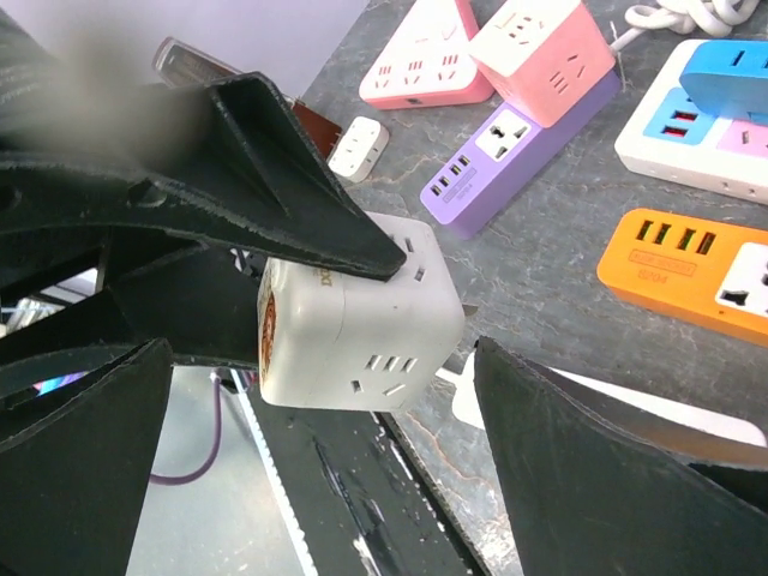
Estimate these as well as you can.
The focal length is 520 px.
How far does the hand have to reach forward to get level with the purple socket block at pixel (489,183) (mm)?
223

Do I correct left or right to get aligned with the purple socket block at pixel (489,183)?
right

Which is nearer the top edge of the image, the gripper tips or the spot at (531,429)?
The gripper tips.

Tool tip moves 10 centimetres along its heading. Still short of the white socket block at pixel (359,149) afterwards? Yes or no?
Yes.

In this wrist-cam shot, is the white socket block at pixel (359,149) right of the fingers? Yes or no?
Yes.

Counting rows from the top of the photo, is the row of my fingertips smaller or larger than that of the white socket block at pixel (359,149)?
Larger.

